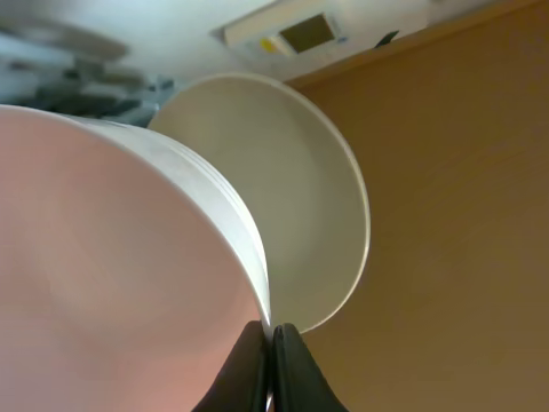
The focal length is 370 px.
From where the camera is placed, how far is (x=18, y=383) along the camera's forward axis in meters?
0.13

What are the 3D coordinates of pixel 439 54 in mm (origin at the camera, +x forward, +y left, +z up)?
(574, -255, 234)

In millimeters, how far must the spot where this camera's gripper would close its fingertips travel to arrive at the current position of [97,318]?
84

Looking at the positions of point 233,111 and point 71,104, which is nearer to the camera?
point 233,111

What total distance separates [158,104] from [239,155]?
0.17 m

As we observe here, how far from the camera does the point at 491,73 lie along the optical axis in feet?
1.81

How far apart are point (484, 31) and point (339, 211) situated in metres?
0.48

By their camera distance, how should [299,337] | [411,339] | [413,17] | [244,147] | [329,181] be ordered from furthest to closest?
[411,339] > [413,17] > [244,147] > [329,181] > [299,337]

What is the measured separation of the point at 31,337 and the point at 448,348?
59.5 cm

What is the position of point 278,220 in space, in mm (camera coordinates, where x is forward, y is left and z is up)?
(286, -3, -11)

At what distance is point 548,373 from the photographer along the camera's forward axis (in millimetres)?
531

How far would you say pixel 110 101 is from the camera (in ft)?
1.10

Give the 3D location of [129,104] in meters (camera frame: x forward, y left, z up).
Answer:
(0.367, 0.145, 0.101)

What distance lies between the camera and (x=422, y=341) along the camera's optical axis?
0.59 m

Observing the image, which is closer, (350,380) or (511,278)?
(511,278)

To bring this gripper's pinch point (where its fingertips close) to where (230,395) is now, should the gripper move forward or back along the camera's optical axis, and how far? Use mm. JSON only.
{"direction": "back", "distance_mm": 36}

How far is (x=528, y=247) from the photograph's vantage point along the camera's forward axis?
0.54 m

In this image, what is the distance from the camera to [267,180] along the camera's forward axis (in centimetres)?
28.4

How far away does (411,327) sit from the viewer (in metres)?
0.59

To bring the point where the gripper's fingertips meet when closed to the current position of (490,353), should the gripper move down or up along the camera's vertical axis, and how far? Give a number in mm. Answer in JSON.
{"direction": "down", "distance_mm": 185}

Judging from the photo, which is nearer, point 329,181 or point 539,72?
point 329,181

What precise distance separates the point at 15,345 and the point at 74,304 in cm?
2.2

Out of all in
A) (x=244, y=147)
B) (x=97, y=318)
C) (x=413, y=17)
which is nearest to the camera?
(x=97, y=318)

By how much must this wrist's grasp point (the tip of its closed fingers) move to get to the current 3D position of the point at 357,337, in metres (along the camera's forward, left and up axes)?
(0.525, -0.140, -0.184)

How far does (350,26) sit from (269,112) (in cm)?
29.4

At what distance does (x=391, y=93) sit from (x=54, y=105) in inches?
19.06

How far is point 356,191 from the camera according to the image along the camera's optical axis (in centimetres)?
23.4
